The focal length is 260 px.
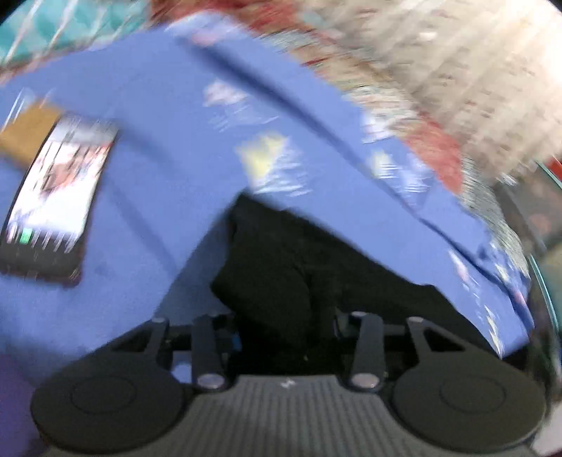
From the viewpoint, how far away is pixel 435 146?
0.667 m

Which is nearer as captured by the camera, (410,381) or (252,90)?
(410,381)

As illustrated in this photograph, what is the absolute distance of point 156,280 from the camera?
0.162 meters

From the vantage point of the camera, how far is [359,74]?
0.603m

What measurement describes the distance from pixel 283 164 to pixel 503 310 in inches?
29.24

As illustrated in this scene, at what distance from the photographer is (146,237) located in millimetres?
174

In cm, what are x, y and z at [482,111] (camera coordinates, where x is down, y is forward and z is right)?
(-70.2, 99.4, 104.7)

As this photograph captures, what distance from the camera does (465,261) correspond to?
0.560 m

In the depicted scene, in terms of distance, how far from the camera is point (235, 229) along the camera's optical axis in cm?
21.7

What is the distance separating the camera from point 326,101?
0.507 m

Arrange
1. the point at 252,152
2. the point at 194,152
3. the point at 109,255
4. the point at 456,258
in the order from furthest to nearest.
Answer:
the point at 456,258 > the point at 252,152 > the point at 194,152 > the point at 109,255

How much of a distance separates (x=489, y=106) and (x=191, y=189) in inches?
60.49

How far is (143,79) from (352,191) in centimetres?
37.2

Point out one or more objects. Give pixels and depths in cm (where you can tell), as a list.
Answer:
- phone [56, 197]
- blue sheet [158, 147]: 22.7 cm

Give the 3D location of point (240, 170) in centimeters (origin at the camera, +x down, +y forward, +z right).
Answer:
(-7.8, 27.7, -5.2)

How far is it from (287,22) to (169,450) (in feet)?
2.869

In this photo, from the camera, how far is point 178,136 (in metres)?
0.253

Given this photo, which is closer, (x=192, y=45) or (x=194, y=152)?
(x=194, y=152)
